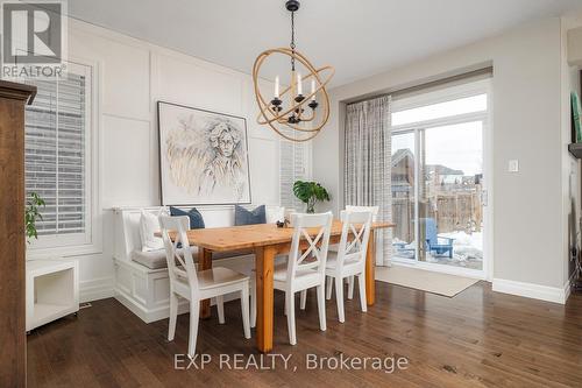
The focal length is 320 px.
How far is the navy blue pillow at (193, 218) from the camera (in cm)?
358.0
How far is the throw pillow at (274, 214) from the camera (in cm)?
427.3
